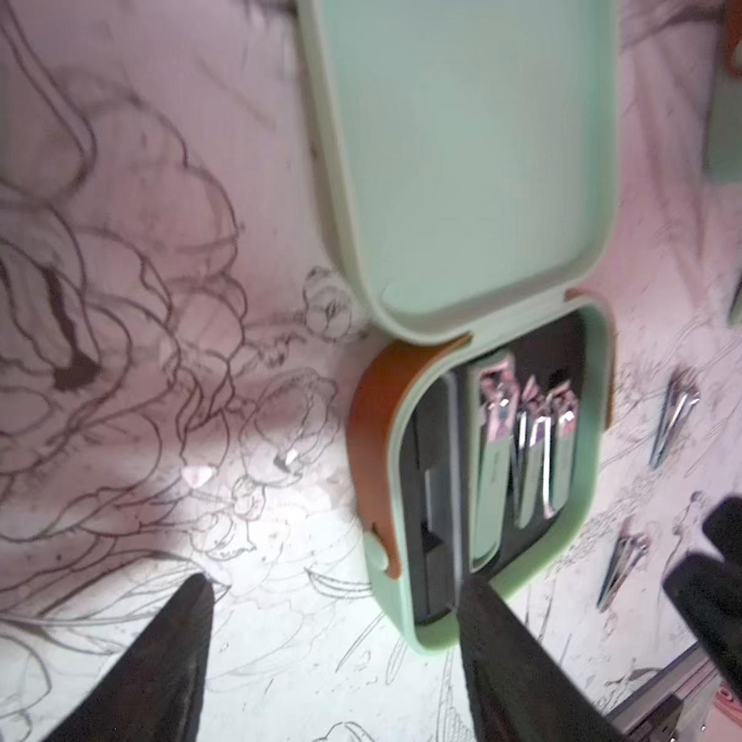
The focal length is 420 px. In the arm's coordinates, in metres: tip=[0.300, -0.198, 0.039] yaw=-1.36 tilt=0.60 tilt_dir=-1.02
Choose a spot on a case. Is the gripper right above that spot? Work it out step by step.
Case: at (465, 94)
Where the gripper would land: (282, 526)
Gap right in the image ≈ 0.053 m
Gap up in the image ≈ 0.107 m
Image right, in the arm's axes = (cos(yaw), sin(yaw)) = (cos(-1.36), sin(-1.36)) = (0.209, -0.978)
Image up, in the arm's axes = (-sin(yaw), cos(yaw)) = (0.978, 0.209)
Move = gap right · image right + gap up · image up = 0.053 · (0.209, -0.978) + 0.107 · (0.978, 0.209) = (0.116, -0.029) m
Target = tip + move = (0.300, -0.198) + (0.116, -0.029) = (0.416, -0.227) m
Distance to move = √(0.116² + (-0.029)²) = 0.120 m
Lined up (within 0.02 m)? 0.120 ≥ 0.02, so no
